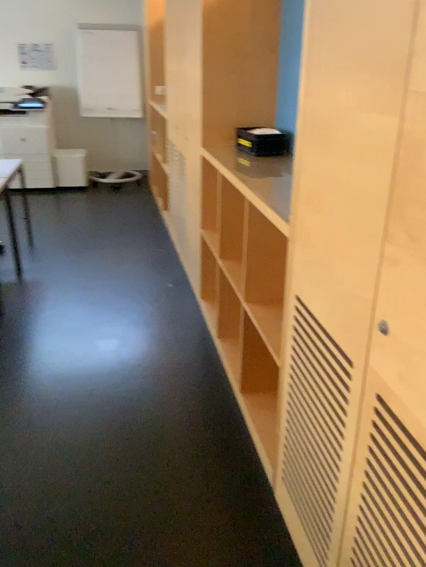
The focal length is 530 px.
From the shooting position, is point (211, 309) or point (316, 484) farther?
point (211, 309)

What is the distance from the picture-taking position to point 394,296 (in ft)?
3.59

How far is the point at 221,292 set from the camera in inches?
121

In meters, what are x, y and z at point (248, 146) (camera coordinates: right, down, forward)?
(0.19, -0.73, 2.80)

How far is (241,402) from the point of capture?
254 centimetres

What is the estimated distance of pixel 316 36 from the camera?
1.36m

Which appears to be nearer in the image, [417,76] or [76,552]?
[417,76]

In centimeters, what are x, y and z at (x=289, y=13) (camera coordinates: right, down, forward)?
(40, -143, 277)

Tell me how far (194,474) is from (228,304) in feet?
3.27

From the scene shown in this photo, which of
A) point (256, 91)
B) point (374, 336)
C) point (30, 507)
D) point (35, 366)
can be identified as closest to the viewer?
point (374, 336)

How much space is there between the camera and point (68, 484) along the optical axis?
2.12m

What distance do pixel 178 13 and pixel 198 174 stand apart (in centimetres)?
122

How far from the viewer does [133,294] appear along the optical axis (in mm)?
3731

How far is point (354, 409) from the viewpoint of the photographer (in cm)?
130

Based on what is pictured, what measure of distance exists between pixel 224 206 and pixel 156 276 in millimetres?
1275

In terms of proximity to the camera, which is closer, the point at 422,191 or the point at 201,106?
the point at 422,191

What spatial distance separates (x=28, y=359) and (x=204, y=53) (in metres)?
1.94

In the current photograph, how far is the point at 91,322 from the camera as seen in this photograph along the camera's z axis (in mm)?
3347

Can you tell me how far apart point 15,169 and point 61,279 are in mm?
953

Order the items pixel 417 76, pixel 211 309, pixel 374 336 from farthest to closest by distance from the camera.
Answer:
pixel 211 309 → pixel 374 336 → pixel 417 76

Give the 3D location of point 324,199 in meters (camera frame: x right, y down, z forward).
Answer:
(0.30, -0.23, 1.44)

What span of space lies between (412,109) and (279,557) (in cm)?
152

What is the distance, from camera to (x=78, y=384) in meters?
2.74
